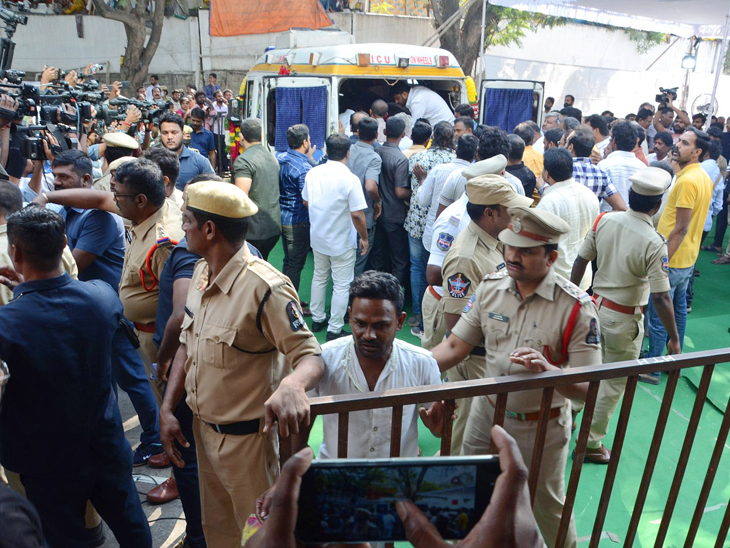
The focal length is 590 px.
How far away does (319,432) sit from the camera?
3988 millimetres

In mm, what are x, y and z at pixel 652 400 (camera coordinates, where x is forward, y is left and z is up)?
(4469, -2170, -953)

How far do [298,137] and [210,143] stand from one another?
11.9ft

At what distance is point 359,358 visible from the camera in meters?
2.27

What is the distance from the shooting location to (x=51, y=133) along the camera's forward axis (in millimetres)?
5156

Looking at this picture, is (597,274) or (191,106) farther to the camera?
(191,106)

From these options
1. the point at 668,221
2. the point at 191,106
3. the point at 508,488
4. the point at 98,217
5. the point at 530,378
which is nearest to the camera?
the point at 508,488

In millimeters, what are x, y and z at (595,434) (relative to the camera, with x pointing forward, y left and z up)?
(3791, -1475, -1027)

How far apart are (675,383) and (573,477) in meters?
0.50

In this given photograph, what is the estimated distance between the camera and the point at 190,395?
8.06 ft

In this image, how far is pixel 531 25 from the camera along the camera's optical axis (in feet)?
60.3

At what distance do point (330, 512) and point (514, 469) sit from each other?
1.30 ft

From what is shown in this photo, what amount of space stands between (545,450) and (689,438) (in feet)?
1.81

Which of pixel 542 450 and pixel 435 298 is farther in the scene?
pixel 435 298

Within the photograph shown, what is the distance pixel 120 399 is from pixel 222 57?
666 inches

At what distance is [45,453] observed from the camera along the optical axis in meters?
2.40

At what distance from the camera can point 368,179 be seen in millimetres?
5773

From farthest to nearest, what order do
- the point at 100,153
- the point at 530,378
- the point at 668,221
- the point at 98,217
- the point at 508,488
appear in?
the point at 100,153 → the point at 668,221 → the point at 98,217 → the point at 530,378 → the point at 508,488

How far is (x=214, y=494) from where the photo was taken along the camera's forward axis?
103 inches

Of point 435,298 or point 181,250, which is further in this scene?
point 435,298

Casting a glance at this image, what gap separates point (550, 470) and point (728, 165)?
360 inches

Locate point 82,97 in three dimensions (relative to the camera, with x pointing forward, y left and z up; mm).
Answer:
(6285, 3001, 1870)

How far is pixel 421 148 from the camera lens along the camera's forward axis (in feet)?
19.7
